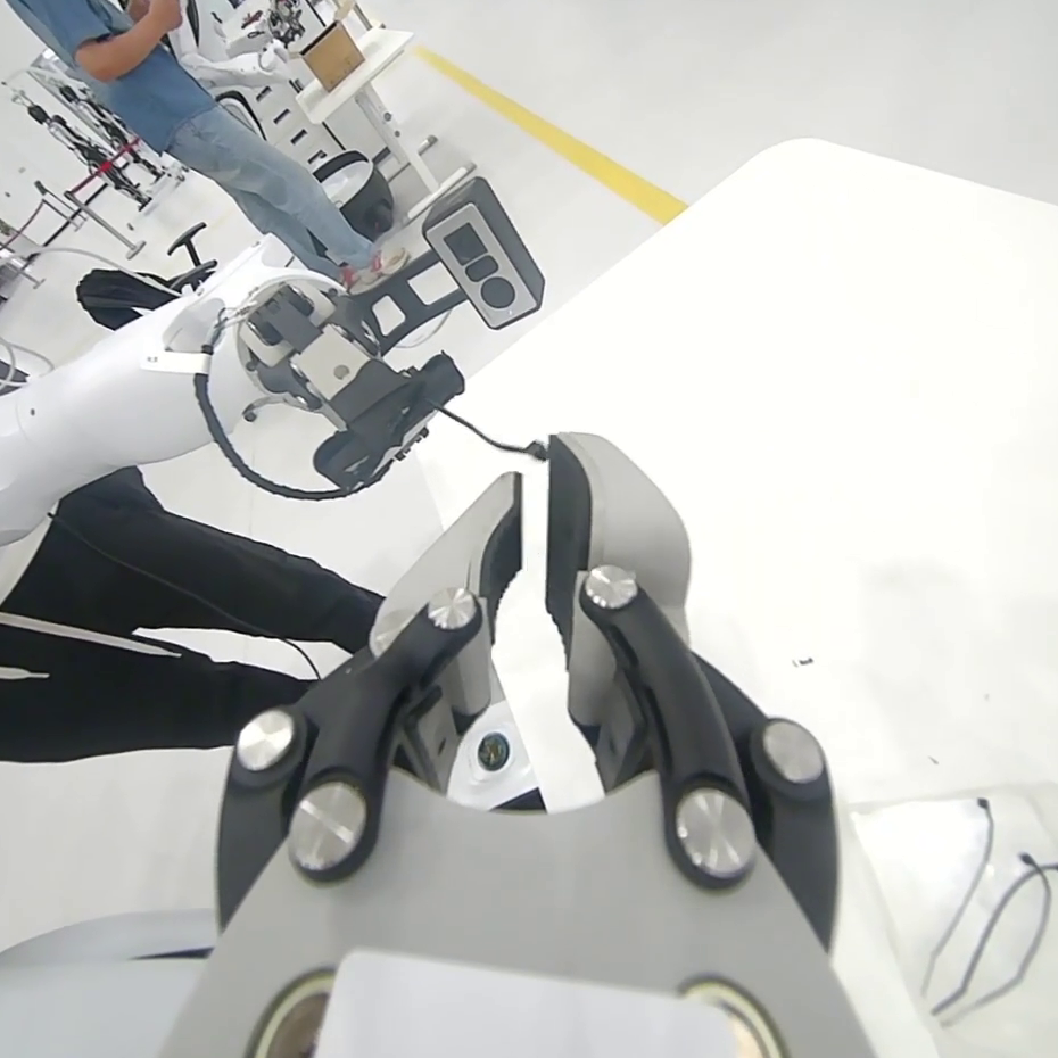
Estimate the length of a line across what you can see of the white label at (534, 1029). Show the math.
True span ≈ 3.5 cm
Opposite edges: (322, 1029), (730, 1029)
Span in the image = 730 - 322 = 408 px
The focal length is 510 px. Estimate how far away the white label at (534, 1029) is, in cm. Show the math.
Distance from the camera = focal length × true span / span in the image = 510 × 3.5 / 408 = 4.4 cm
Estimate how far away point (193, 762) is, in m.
1.47
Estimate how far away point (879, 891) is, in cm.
26.8
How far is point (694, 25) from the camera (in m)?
2.21
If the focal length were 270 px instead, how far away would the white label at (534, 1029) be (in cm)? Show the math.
Distance from the camera = focal length × true span / span in the image = 270 × 3.5 / 408 = 2.3 cm
